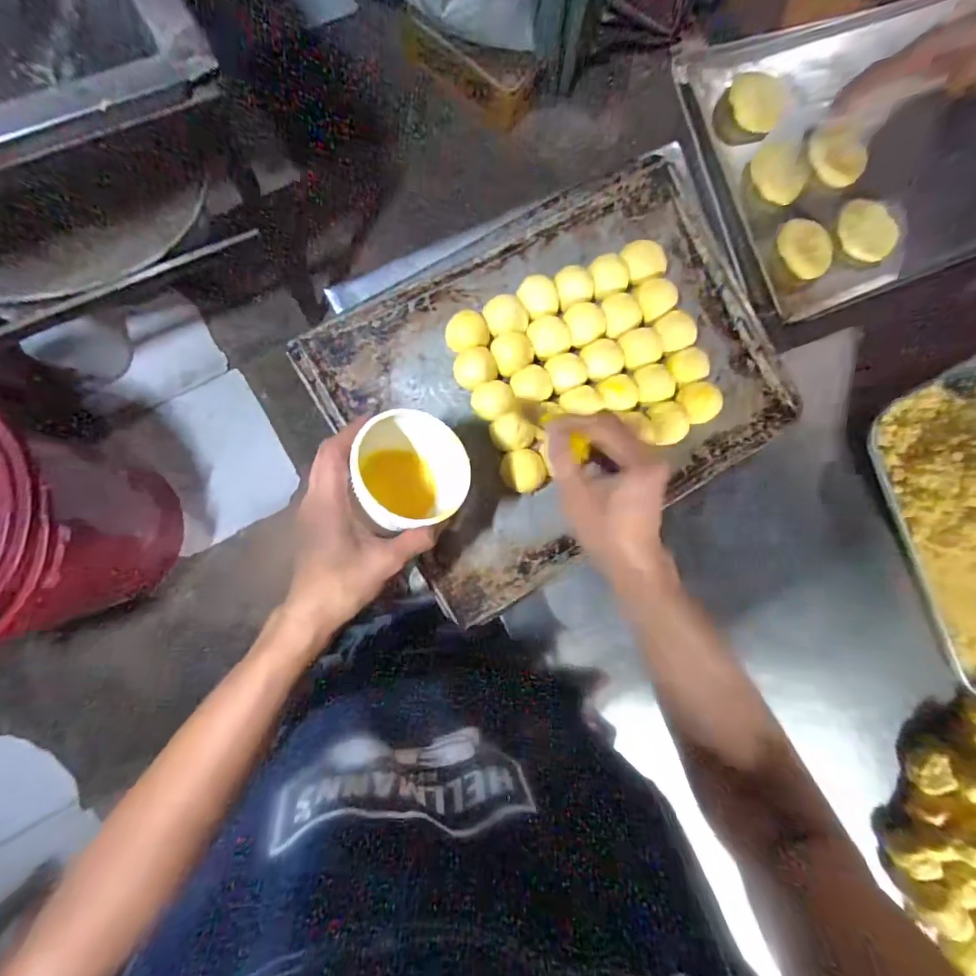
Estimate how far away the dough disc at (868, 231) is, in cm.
57.8
